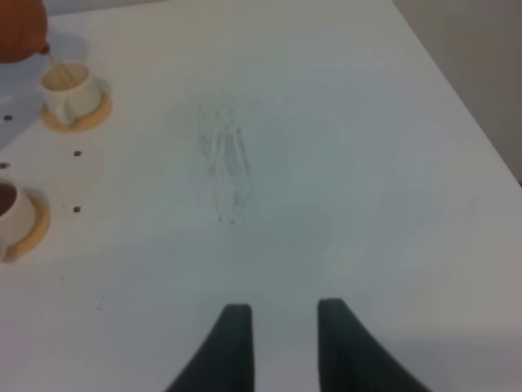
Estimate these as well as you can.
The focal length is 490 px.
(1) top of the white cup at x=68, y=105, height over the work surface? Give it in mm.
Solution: 36 mm
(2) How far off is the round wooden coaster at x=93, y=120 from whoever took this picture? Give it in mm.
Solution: 462 mm
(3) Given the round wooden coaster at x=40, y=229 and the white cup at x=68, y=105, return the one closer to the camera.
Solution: The round wooden coaster
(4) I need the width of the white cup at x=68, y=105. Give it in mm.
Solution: 50 mm
